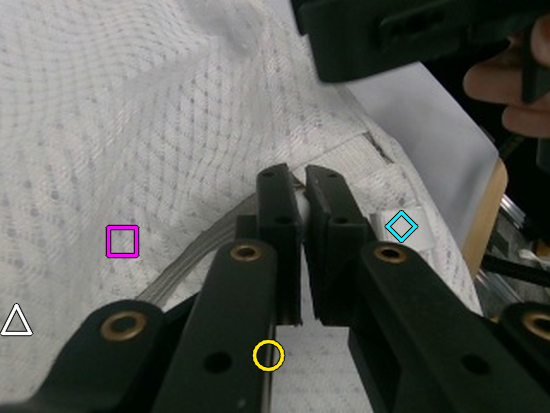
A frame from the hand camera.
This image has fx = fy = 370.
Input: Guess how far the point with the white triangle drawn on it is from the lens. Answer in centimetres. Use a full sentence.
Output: Relative to the camera, the point with the white triangle drawn on it sits at a depth of 11.4 cm.
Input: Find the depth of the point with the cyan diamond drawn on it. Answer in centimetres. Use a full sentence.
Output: The z-distance from the camera to the point with the cyan diamond drawn on it is 10.5 cm.
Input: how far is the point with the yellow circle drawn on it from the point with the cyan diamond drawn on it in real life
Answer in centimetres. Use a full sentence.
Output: Measured in 3D, the distance from the point with the cyan diamond drawn on it to the point with the yellow circle drawn on it is 6.5 cm.
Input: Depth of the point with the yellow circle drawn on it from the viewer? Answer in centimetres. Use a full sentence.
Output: The point with the yellow circle drawn on it appears at a camera distance of 5.3 cm.
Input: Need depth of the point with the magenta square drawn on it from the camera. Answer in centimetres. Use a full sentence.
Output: Looking through the camera, the point with the magenta square drawn on it is about 13.6 cm away.
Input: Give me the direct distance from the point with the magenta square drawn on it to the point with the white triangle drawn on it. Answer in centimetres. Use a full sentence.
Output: The segment joining the point with the magenta square drawn on it and the point with the white triangle drawn on it has a length of 4.0 cm.
